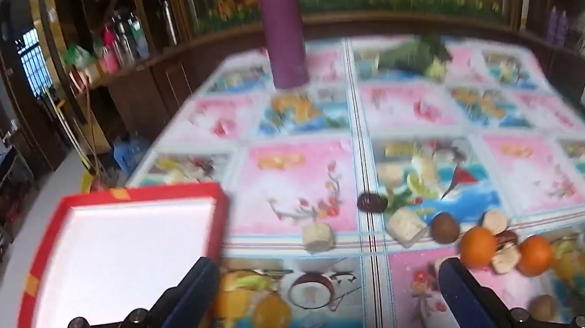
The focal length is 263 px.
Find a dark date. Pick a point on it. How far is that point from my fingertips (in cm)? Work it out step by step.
Where the fingertips would meet: pixel (329, 252), depth ≈ 13.1 cm
Dark date: pixel (372, 202), depth ≈ 21.4 cm
Ahead = object depth - fingertip depth = 21.4 - 13.1 = 8.3 cm
Right of the fingertips ≈ 3.5 cm
Down from the fingertips ≈ -1.9 cm
Total distance = √(ahead² + right² + down²) = √(8.3² + 3.5² + (-1.9)²) = 9.2 cm
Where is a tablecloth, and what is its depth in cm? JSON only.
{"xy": [299, 185], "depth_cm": 25.4}
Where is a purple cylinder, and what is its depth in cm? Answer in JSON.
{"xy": [281, 23], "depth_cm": 33.6}
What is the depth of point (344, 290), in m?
0.174
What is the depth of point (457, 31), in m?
1.019
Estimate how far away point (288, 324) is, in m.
0.158
